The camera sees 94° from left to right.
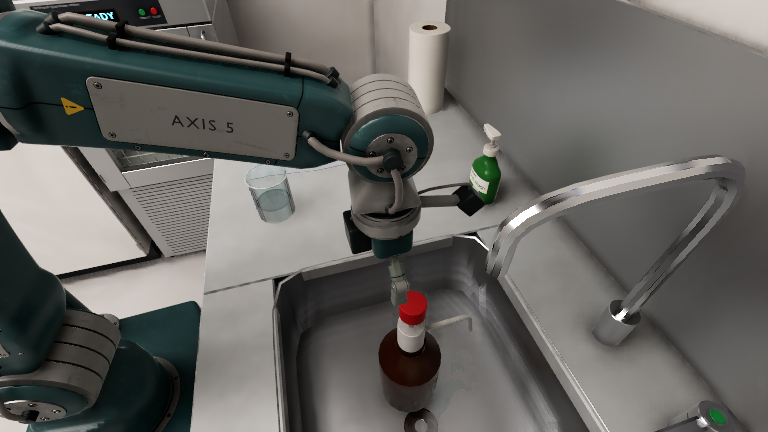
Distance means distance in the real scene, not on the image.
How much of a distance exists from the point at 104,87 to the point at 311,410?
66.4cm

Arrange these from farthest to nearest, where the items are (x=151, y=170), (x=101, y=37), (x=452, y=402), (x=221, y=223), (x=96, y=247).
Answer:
1. (x=96, y=247)
2. (x=151, y=170)
3. (x=221, y=223)
4. (x=452, y=402)
5. (x=101, y=37)

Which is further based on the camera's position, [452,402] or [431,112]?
[431,112]

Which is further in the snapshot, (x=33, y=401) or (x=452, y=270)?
(x=452, y=270)

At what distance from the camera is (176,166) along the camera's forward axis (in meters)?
1.488

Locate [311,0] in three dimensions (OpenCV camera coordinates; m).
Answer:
(-0.367, -1.092, 1.820)

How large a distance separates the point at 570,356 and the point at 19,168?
5.967 ft

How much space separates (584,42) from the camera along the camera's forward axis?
0.618 metres

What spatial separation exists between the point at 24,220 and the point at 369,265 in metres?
1.581

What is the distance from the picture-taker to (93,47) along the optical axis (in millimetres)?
214

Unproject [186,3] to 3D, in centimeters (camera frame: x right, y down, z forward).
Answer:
(-61.9, -66.6, 112.6)

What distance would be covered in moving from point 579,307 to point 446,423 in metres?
0.325

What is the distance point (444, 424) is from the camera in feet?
2.217

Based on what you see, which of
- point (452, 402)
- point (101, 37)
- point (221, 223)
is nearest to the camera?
point (101, 37)

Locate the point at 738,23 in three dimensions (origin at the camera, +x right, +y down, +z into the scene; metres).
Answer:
(0.410, -0.223, 0.416)

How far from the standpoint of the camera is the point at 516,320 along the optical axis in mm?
678

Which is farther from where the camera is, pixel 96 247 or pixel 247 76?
pixel 96 247

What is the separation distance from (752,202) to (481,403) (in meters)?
0.531

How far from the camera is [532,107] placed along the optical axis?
0.790 metres

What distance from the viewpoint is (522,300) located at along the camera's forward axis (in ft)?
2.091

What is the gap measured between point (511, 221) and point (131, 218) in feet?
6.140

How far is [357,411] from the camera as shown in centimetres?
69.5

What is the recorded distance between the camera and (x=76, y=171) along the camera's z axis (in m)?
1.367
